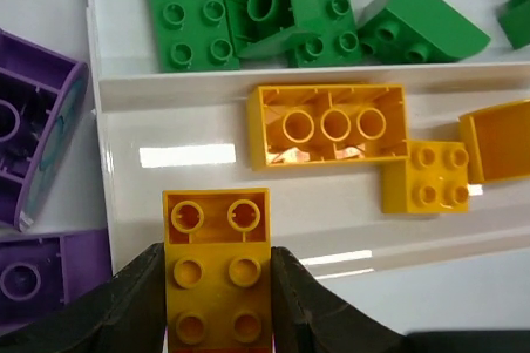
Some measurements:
1. Keeping the yellow brick at (426, 184) visible while masking the purple brick at (4, 123), from which side of the image should a card slide in: right or left?
left
2. Suppose someone mistakenly exchanged the positions of the purple brick at (4, 123) and the yellow brick at (426, 184). Would the purple brick at (4, 123) end up on the left or right of the yellow brick at (426, 184) from this camera's view?
right
3. Zoomed in at the bottom of this image and scrolling up, which of the purple brick at (4, 123) or the yellow brick at (426, 184) comes into view first?
the yellow brick
